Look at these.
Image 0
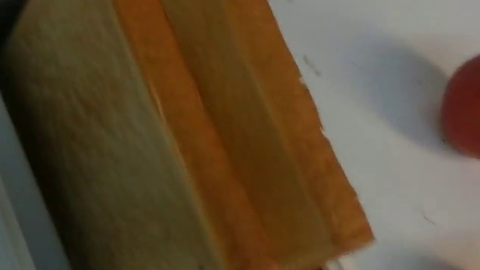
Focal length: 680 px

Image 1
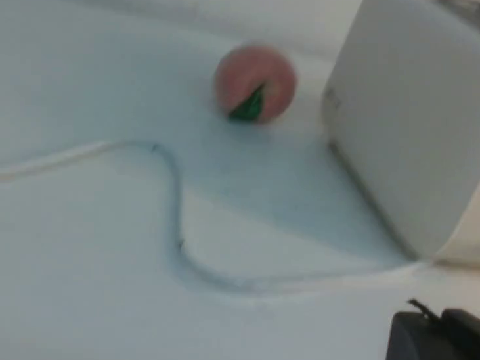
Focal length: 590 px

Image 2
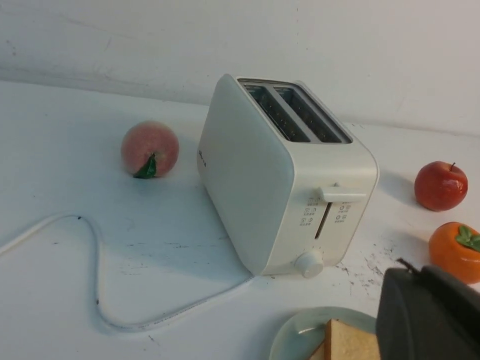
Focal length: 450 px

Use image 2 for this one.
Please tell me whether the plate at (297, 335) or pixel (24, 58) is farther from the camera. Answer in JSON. {"answer": "pixel (24, 58)"}
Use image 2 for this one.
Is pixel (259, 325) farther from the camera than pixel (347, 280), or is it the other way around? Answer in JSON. {"answer": "pixel (347, 280)"}
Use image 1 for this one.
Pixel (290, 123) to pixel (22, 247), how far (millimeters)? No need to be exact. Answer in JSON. {"answer_mm": 328}
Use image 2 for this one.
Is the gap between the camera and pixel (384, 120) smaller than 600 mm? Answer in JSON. {"answer": false}
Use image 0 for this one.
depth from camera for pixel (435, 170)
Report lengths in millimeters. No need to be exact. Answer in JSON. {"answer_mm": 516}
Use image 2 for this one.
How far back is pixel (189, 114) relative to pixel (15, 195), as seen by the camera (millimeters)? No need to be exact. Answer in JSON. {"answer_mm": 280}
